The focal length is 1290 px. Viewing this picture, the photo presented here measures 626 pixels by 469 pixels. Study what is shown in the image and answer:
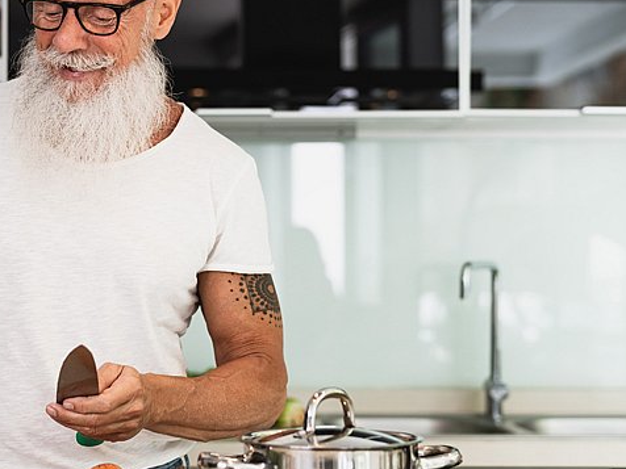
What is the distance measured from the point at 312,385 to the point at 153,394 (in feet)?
6.22

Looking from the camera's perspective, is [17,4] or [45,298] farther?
[17,4]

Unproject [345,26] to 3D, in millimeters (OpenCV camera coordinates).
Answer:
(75, -485, 3022)

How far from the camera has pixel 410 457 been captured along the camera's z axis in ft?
4.52

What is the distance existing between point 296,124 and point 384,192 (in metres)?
0.33

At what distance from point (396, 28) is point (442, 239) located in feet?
2.32

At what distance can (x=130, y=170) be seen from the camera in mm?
1908

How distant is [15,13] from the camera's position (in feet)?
9.78

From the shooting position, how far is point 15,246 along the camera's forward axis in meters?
1.80

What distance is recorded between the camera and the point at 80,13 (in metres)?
1.83

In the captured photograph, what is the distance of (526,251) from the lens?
3.51 metres

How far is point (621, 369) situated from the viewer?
11.6 ft

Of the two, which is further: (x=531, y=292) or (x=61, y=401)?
(x=531, y=292)

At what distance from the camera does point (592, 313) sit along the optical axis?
3.53 m

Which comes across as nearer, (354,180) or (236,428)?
(236,428)

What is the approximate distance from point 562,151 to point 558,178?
71 millimetres

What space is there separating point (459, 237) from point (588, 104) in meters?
0.57

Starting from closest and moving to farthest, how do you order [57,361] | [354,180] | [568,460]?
[57,361], [568,460], [354,180]

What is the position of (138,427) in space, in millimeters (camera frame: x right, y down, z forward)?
(-212, 236, 1568)

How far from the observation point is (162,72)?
2.06m

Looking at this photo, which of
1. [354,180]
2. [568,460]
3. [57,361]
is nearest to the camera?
[57,361]

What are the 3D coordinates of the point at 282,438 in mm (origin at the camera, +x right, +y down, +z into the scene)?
(-33, 220, 1397)

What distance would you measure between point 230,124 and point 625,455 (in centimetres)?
126
